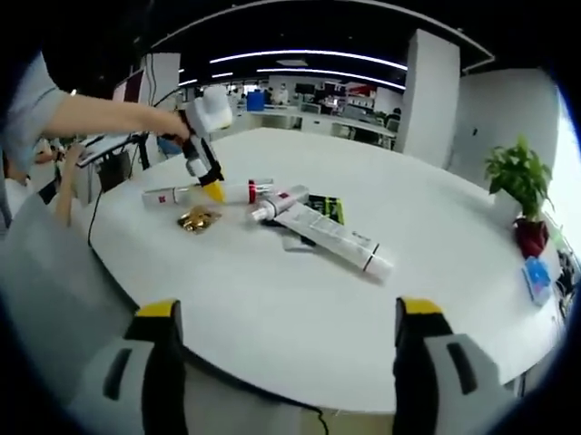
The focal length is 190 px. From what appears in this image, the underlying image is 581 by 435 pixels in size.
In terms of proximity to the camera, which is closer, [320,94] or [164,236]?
[164,236]

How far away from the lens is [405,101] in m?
1.98

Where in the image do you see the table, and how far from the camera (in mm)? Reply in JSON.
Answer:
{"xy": [272, 300], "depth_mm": 197}

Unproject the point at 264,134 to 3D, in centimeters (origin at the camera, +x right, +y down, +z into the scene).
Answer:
(-12.6, -43.6, 93.9)

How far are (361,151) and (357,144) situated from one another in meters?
0.16

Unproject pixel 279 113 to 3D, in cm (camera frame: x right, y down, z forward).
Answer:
(-12.8, -141.8, 235.1)

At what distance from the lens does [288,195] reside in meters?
0.32

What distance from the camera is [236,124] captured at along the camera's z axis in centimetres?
253.3

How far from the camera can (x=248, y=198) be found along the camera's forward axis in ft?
1.15

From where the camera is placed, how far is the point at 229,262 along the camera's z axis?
0.24 m

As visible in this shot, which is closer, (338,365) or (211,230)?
(338,365)

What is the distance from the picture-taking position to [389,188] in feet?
1.57

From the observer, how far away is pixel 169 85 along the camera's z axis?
2.83m

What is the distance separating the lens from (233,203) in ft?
1.18

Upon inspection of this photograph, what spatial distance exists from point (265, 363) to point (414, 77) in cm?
290.8

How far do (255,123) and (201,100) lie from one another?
2.68m

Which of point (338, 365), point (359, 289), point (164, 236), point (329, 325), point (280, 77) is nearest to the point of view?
point (338, 365)

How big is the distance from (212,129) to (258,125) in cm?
274.1
